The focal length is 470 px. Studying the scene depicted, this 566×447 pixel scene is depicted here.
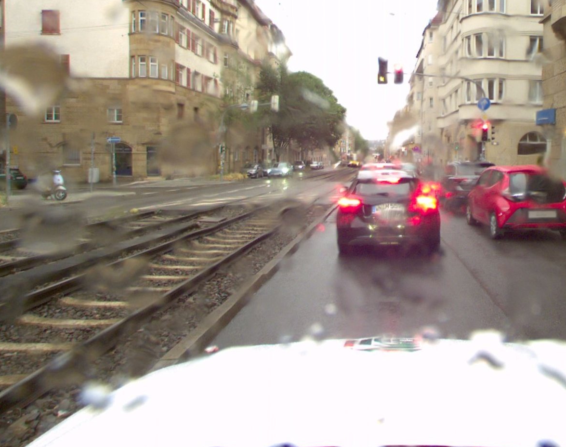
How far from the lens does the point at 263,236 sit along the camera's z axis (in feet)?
33.2

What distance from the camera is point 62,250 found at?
33.3ft

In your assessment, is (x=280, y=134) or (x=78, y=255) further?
(x=280, y=134)

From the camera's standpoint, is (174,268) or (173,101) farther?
(173,101)

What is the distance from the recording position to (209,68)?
1792 inches

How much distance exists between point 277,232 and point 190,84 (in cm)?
3324

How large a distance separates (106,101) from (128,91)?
79.4 inches

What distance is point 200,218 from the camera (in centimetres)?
1448

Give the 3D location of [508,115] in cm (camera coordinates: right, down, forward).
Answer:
(1637, -763, 3087)

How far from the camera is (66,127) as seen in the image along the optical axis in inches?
1490

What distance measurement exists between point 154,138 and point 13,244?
27785mm

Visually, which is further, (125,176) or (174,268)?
(125,176)

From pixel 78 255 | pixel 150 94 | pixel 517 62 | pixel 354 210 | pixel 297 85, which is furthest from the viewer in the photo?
pixel 297 85

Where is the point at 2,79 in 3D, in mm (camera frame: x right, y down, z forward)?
(-22247, -11892, 42210)

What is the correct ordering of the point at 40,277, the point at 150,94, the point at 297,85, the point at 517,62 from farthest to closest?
1. the point at 297,85
2. the point at 150,94
3. the point at 517,62
4. the point at 40,277

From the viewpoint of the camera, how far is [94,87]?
121 ft

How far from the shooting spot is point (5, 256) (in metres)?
9.49

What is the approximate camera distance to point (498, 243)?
27.6 feet

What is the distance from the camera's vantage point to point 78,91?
37.2 meters

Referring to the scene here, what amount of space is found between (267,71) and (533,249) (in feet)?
171

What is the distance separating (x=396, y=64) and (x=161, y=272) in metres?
16.5

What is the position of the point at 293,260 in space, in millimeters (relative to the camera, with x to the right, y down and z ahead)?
(229, 558, 7742)

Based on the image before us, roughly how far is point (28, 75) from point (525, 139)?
38.7 metres
